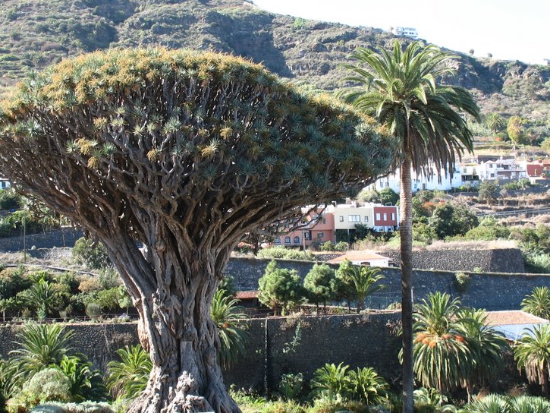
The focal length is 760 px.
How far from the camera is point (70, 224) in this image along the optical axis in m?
17.8

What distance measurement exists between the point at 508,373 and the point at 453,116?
435 inches

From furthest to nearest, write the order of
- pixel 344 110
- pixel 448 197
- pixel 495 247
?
pixel 448 197 → pixel 495 247 → pixel 344 110

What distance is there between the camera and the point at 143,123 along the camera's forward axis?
14044 mm

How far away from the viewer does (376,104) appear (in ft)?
65.6

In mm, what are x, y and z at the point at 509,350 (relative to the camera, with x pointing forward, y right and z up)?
(26692, 8332, -5108)

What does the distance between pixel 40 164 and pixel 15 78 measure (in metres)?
65.5

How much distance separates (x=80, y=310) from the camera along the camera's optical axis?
2944 centimetres

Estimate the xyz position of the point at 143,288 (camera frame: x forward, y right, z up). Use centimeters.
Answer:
(1524, -267, -165)

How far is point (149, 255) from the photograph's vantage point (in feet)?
51.0

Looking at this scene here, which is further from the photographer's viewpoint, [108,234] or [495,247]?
[495,247]

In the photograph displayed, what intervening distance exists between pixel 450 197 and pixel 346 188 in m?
50.1

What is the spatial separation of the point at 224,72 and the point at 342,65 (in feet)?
20.8

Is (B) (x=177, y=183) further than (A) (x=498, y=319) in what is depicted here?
No

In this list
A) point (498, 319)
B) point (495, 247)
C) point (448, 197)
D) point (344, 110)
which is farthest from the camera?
point (448, 197)

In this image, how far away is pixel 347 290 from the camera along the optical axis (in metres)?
30.5

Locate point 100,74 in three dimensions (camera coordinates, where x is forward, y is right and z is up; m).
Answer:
(14.42, -3.31, 2.51)

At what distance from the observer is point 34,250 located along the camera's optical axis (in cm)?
3783

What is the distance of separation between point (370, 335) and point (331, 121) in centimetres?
1219

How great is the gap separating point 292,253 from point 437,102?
19.9 meters

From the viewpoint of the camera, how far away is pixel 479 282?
38.1m

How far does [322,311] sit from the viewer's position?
29458mm
